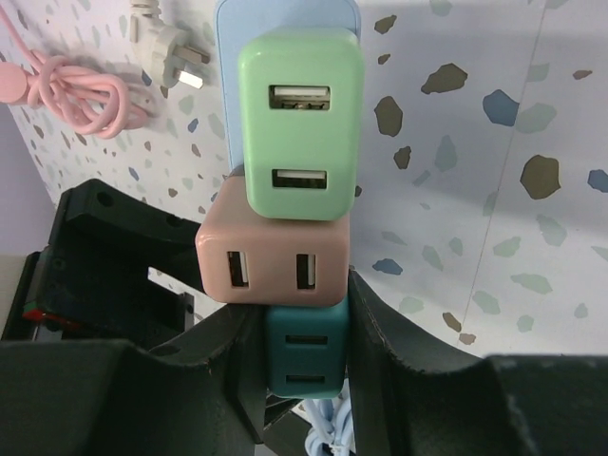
As far as I can tell, the surface at <406, 255> is 212mm from the camera.
The surface at <244, 75> appears at a camera distance of 78mm.
The straight-line distance between the surface at <244, 75> and the surface at <24, 149> is 632mm.
Compared with the surface at <272, 332>, the surface at <467, 146> is farther from the lens by 53mm.
Relative to the camera, the surface at <24, 149> sits at a depth of 548mm.
The z-distance from the camera to the surface at <469, 19> is 141mm.
Going straight from the surface at <157, 48> to the surface at <406, 255> covers 184mm.
From the lens, the surface at <157, 48> is about 210mm away.
